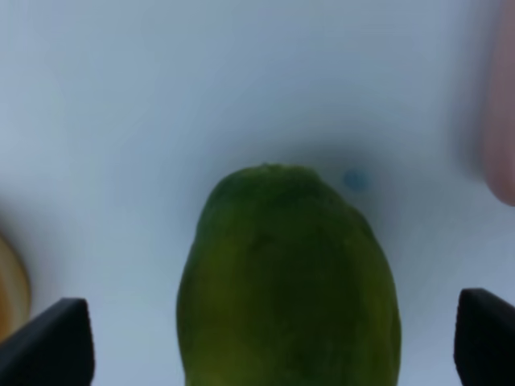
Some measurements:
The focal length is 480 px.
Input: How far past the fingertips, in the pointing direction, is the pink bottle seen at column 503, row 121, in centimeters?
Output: I'd say 4.8 centimeters.
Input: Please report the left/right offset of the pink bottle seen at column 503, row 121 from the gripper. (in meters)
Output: Maybe 0.071 meters to the right.
